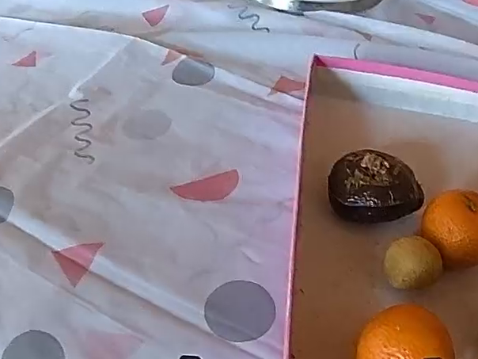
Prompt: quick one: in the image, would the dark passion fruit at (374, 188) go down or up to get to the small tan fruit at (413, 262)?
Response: down

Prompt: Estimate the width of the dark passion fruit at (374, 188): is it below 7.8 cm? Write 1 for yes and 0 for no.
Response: 1

